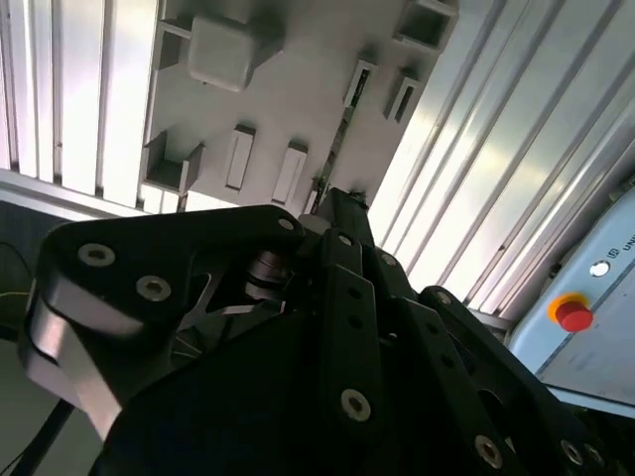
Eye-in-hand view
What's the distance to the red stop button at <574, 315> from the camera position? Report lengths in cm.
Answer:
It's 36.1 cm away.
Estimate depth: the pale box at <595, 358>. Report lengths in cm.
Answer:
41.8 cm, roughly.
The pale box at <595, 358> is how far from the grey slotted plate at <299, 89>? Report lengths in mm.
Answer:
approx 415 mm
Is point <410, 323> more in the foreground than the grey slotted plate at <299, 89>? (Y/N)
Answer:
Y
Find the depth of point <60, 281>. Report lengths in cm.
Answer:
I'd estimate 6.7 cm.
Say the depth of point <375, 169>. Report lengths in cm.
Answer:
34.9 cm.
